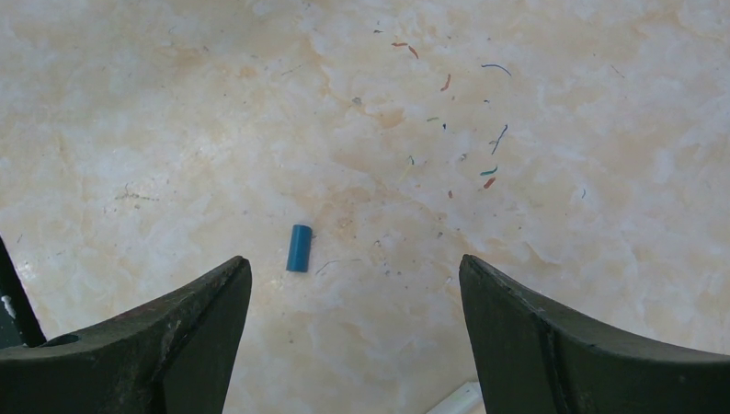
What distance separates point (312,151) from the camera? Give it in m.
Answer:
0.280 metres.
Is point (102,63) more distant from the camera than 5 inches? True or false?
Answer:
True.
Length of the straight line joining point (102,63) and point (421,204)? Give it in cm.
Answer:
26.4 centimetres.
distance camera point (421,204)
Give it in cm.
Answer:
26.8 centimetres.
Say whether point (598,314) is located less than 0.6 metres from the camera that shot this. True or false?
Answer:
True.
